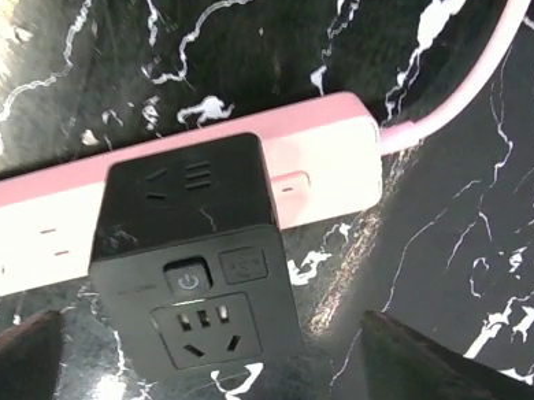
Left or right: which direction should I push the pink power strip at 2,239 to close its gap with the photo's centre line? -> right
To push the pink power strip at 2,239 away from the plug at 188,263, which side of the pink power strip at 2,239 does my hand go on, left or right, from the camera's view? -> right
